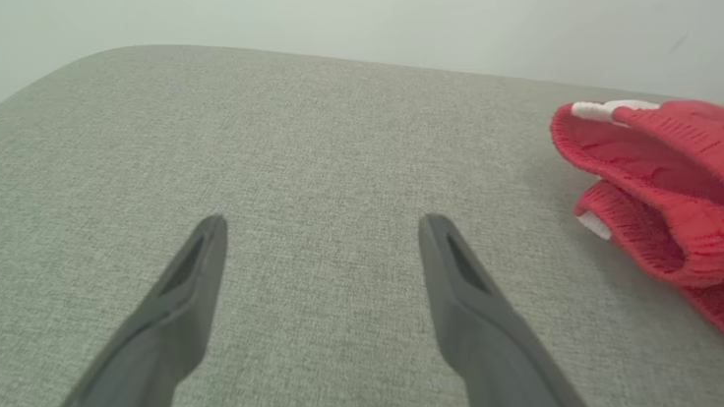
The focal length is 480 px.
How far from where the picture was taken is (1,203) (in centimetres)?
23.7

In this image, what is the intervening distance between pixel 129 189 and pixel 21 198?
0.060 meters

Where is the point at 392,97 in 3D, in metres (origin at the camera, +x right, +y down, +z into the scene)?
(0.022, -0.075, 0.347)

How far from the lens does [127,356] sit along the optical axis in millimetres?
68

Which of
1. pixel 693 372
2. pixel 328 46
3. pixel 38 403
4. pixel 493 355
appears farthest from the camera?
pixel 328 46

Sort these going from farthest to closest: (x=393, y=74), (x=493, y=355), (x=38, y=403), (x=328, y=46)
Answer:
(x=328, y=46) > (x=393, y=74) > (x=38, y=403) > (x=493, y=355)

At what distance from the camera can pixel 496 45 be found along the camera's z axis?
0.569m

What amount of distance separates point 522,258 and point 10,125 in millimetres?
337

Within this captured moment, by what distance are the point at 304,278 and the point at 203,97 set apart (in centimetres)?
19.3

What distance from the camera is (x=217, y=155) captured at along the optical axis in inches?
10.77

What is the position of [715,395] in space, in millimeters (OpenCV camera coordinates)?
(128, 70, 178)

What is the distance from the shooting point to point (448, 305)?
0.090 meters

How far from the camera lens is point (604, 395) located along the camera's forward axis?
175 mm

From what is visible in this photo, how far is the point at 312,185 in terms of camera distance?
25.4cm

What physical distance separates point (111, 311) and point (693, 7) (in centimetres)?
61.3

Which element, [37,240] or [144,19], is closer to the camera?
[37,240]

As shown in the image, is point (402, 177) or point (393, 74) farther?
point (393, 74)

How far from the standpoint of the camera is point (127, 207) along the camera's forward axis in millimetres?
235

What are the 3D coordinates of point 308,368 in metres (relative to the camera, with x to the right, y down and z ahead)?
(-0.020, 0.061, 0.175)

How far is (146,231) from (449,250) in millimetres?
171

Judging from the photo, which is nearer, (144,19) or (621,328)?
(621,328)

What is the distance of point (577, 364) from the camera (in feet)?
0.602

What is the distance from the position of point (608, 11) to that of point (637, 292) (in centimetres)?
43.2
